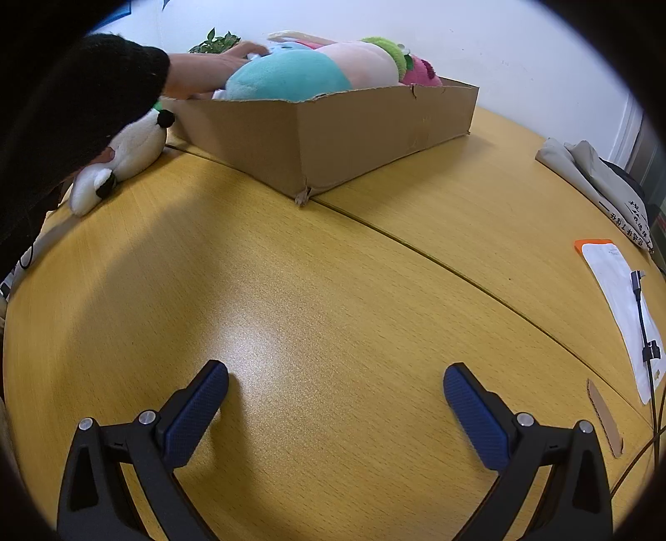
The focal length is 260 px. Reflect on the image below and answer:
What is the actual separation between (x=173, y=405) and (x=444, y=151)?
1.188ft

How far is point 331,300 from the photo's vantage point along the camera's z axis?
14.6cm

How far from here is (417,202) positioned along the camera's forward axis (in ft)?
0.668

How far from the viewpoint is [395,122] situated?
7.80 inches

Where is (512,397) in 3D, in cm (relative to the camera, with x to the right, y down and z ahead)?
(9.7, 6.1, 10.6)

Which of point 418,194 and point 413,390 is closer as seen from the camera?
point 413,390

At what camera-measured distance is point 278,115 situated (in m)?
0.144

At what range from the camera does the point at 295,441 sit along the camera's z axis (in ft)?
0.328

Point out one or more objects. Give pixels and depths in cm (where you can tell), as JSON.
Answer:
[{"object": "cardboard scrap", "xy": [604, 416]}, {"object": "panda", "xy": [125, 154]}, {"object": "box", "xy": [325, 137], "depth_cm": 16.3}, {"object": "white sheet", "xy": [620, 308]}, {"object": "grey bag", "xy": [595, 183]}, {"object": "cable", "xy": [645, 341]}]

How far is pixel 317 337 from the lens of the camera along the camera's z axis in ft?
0.434

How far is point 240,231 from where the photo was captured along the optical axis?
7.17 inches

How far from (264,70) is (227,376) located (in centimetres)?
24.4

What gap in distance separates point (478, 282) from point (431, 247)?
42 mm

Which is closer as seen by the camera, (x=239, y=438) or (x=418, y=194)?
(x=239, y=438)

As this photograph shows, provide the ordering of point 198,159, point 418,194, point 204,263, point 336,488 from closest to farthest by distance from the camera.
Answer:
point 336,488
point 204,263
point 418,194
point 198,159

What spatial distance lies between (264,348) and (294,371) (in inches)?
0.81

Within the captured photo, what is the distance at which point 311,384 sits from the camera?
0.384 feet

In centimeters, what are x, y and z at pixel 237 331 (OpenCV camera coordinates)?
(-5.4, 2.4, 13.3)
